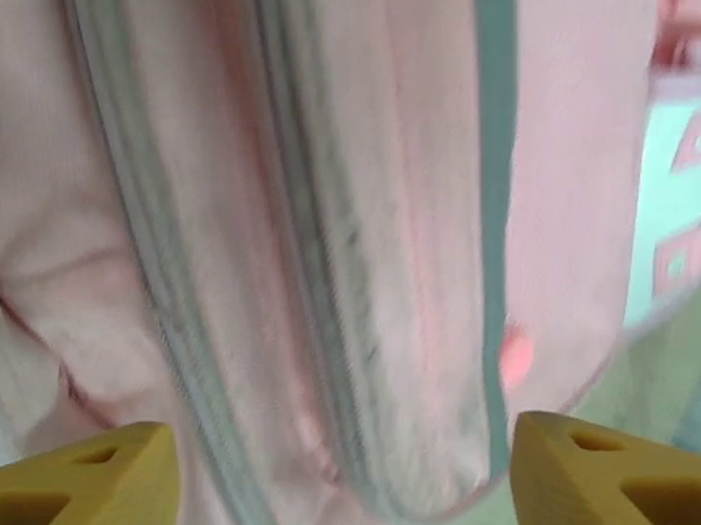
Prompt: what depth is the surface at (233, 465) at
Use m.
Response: 0.150 meters

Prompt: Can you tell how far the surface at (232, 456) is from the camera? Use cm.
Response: 14.8 centimeters

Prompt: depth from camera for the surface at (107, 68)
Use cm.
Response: 10.1 centimeters

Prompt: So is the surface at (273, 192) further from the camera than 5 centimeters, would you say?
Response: yes

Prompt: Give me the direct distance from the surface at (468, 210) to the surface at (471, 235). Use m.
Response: 0.007 meters

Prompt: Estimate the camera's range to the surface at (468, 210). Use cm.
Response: 14.8 centimeters

